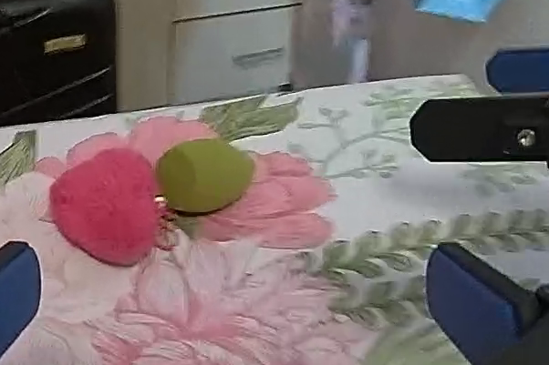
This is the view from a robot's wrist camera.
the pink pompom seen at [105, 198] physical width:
5.3 centimetres
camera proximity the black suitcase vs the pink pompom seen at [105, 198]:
the pink pompom
